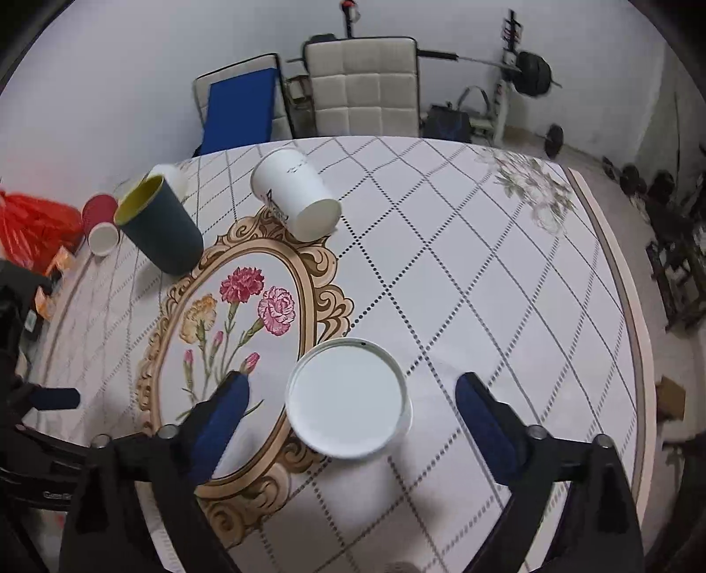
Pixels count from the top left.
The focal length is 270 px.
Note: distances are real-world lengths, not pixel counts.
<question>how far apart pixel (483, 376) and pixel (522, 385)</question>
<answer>The 3D distance between pixel (483, 376) and pixel (522, 385) comes to 2.7cm.</answer>
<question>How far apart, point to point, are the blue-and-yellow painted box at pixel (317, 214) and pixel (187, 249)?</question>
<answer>I can't see the blue-and-yellow painted box here.</answer>
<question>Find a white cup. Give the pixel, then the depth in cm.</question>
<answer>(297, 194), 17.8cm</answer>
